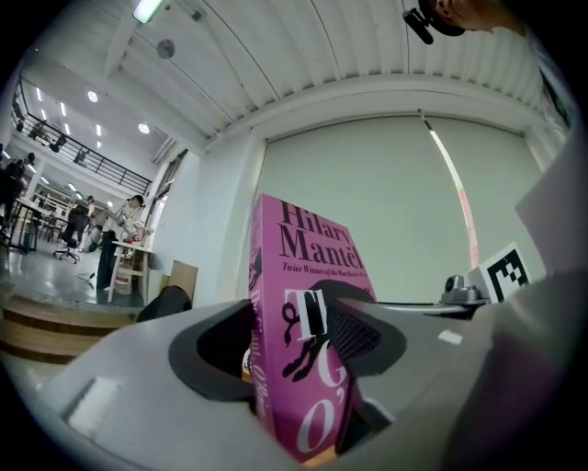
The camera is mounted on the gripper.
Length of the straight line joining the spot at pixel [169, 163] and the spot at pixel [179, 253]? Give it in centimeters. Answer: ~549.9 cm.
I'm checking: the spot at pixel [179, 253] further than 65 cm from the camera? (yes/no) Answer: Yes.
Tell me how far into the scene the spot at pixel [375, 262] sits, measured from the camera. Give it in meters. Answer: ~0.755 m.
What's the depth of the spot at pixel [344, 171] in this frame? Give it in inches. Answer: ~39.3 in.
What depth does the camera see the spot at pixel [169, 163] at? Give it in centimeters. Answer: ~419.1 cm.
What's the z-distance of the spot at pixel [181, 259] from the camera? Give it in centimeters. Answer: ~131.3 cm.
